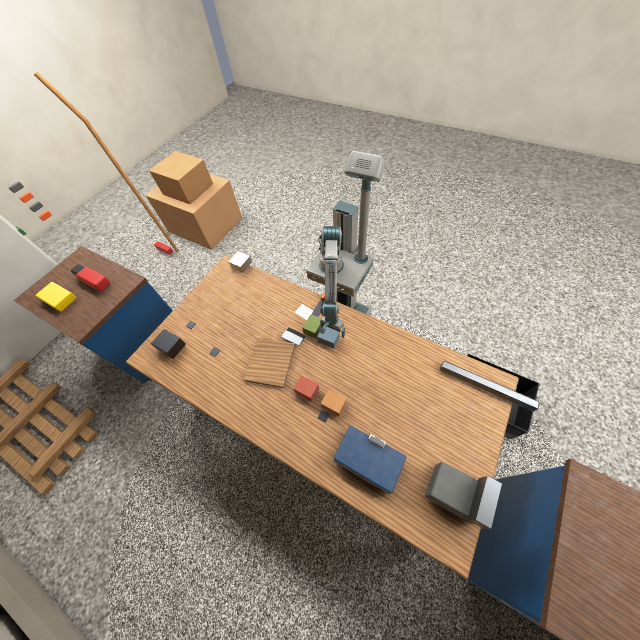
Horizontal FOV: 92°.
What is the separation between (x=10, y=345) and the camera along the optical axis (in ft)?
8.989

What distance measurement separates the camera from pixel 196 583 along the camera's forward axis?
199.7cm

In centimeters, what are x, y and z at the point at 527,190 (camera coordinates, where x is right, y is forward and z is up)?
(251.5, 374.0, 157.0)

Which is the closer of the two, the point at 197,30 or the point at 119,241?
the point at 119,241

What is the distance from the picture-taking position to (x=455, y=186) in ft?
12.685

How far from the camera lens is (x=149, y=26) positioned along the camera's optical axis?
13.316 feet

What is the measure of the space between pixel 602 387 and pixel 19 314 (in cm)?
494.0

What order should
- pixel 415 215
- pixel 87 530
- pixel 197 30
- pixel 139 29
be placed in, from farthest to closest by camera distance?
1. pixel 197 30
2. pixel 139 29
3. pixel 415 215
4. pixel 87 530

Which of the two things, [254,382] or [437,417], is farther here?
[254,382]

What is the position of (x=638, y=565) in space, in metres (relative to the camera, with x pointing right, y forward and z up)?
(1.211, 1.173, -0.933)

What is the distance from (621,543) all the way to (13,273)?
4.154 meters

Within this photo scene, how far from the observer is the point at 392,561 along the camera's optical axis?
1.989 m

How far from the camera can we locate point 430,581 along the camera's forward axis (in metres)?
1.925

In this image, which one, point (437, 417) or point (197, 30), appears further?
point (197, 30)

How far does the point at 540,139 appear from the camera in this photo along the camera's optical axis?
13.628 feet

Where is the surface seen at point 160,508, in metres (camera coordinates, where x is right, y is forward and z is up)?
(-1.154, 2.233, -1.364)

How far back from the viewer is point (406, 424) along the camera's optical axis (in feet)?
5.281

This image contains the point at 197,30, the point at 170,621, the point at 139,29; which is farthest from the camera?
the point at 197,30

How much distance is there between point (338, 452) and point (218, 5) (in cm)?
676.6

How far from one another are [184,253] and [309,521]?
2.995 m

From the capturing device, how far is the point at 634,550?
119.6 cm

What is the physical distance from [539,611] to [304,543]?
1.352 m

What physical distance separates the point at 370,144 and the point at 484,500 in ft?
15.103
